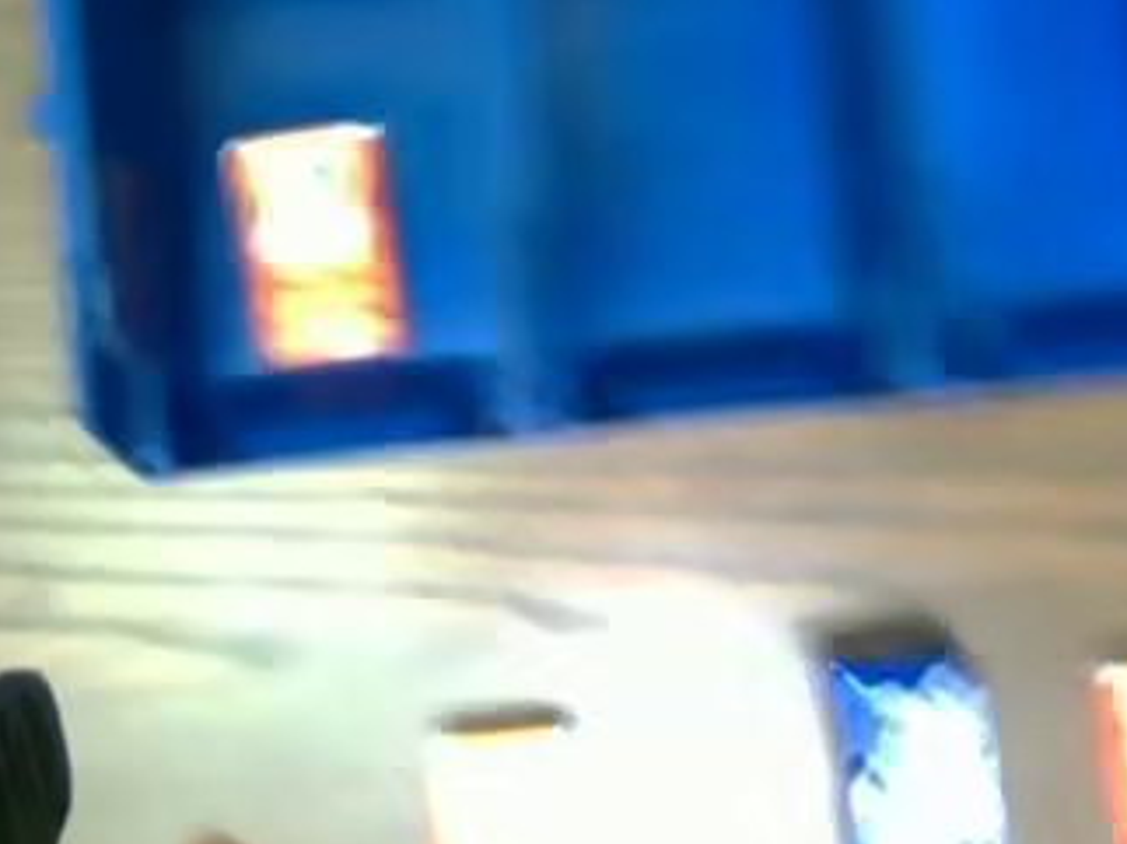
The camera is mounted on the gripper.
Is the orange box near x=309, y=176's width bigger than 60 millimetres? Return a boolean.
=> False
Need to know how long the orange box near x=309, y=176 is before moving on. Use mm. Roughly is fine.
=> 63 millimetres.
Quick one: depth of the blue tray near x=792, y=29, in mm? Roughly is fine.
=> 338 millimetres.
